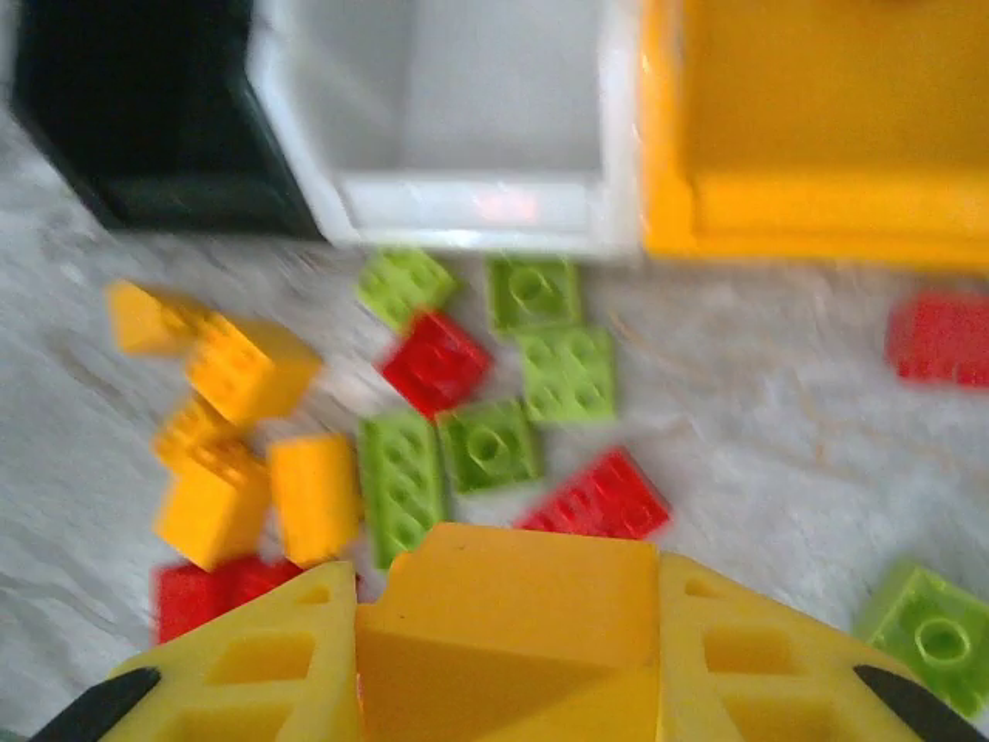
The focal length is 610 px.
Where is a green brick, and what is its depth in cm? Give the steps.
Location: (489, 439)
Edge pixels: (446, 455), (533, 435)
Size in pixels = sqrt((533 - 446)^2 + (455 - 435)^2) = 89 px
Actual size ≈ 3.4 cm
Distance from the camera = focal length * actual size / size in pixels = 610 * 3.4 / 89 = 23.3 cm
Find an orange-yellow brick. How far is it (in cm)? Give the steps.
Location: (314, 470)
Edge pixels: (275, 505), (357, 495)
Size in pixels = sqrt((357 - 275)^2 + (505 - 495)^2) = 83 px
Actual size ≈ 3.3 cm
Distance from the camera = focal length * actual size / size in pixels = 610 * 3.3 / 83 = 24.3 cm
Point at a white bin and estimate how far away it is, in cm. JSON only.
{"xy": [469, 124], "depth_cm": 24.7}
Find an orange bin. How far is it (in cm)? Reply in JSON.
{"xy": [815, 127], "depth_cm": 20.4}
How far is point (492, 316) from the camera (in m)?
0.22
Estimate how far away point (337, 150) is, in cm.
21.5
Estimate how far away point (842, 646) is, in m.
0.07
